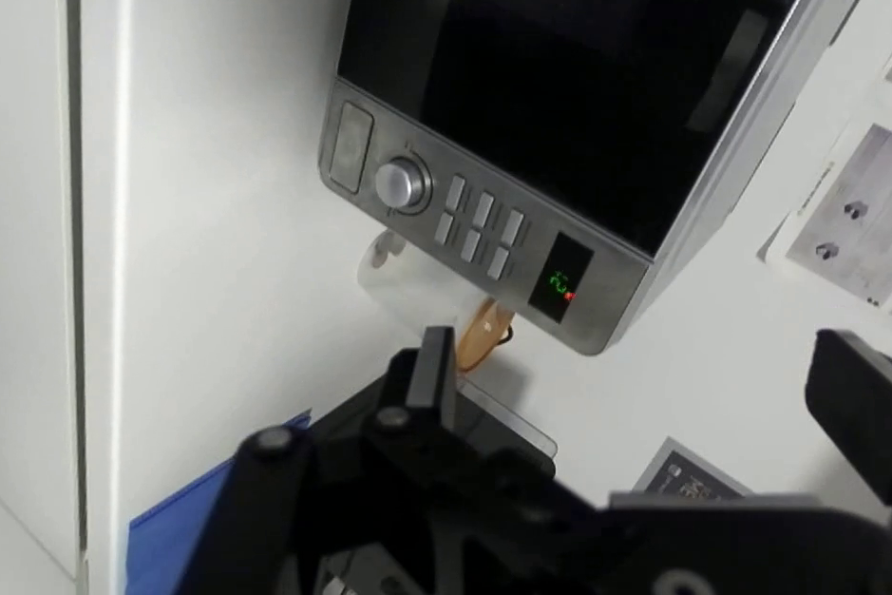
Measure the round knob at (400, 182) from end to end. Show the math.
Real size ≈ 3.0 cm
Opposite edges: (400, 157), (400, 208)
Apparent size = 208 - 157 = 51 px
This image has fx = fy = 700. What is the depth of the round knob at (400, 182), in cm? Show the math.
Depth = focal length × real size / apparent size = 700 × 3.0 / 51 = 41.2 cm
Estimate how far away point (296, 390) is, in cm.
62.8
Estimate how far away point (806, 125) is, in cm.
65.8
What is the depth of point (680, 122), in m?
0.316
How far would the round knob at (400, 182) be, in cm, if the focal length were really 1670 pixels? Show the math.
Depth = focal length × real size / apparent size = 1670 × 3.0 / 51 = 98.2 cm
